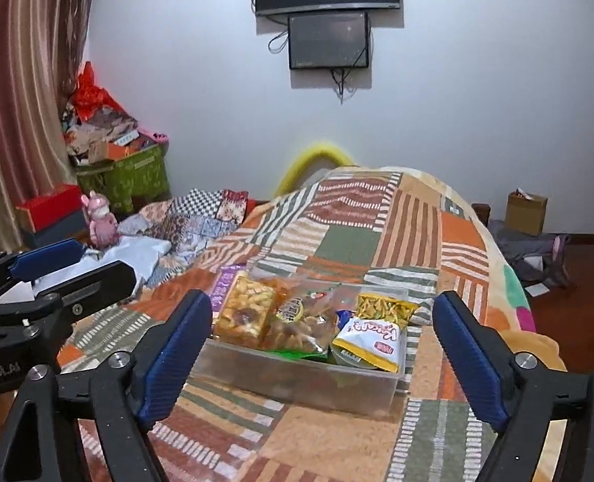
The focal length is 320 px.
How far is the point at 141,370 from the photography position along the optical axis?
2.90 inches

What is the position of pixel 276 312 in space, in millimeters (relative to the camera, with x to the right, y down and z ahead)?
(-22, 75, 327)

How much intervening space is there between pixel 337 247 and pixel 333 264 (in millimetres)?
48

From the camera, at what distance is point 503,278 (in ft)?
1.653

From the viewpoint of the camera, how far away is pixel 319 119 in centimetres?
157.0

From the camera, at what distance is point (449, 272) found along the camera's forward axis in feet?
1.650

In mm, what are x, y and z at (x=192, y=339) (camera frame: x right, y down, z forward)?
(-35, 33, 99)

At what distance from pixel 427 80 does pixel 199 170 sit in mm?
1408

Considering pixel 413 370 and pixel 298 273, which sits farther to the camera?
pixel 298 273

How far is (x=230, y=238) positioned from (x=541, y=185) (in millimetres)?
1719

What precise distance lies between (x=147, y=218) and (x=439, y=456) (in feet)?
4.180

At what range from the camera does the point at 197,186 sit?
192.6cm

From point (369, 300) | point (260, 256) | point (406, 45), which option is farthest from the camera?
point (406, 45)

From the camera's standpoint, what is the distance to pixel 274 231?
2.156ft

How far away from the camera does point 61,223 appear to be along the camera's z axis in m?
0.994

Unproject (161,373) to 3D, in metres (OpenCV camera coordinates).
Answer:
(-0.038, 0.037, 0.077)

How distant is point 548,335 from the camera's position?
0.992m

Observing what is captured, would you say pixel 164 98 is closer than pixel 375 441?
No

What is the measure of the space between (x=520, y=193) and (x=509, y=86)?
0.572 m

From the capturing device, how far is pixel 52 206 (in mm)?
948

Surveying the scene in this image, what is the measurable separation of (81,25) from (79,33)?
65 millimetres

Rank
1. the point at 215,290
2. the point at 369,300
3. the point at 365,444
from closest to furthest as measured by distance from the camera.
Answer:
the point at 365,444 → the point at 369,300 → the point at 215,290

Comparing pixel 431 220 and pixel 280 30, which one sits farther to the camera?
pixel 280 30
